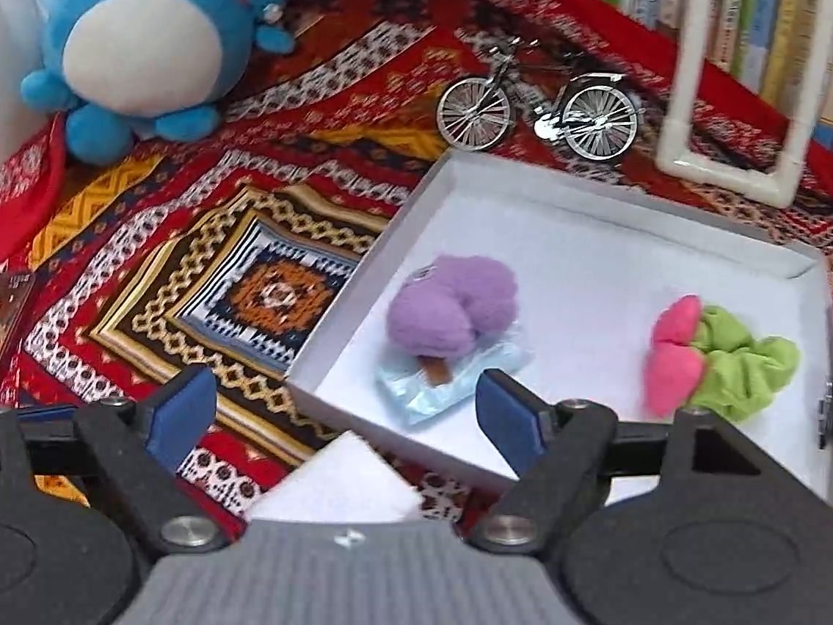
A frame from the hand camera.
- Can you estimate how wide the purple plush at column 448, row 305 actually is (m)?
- Looks like 0.071 m.
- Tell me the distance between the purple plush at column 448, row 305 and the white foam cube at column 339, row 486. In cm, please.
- Straight line: 11.8 cm.
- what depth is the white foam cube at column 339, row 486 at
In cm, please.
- Around 20.7 cm.
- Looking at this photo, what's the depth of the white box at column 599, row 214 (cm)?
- The depth is 36.7 cm.
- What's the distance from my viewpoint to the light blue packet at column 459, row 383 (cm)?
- I'd say 28.2 cm.
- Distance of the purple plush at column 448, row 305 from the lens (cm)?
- The camera is 28.8 cm from the purple plush at column 448, row 305.
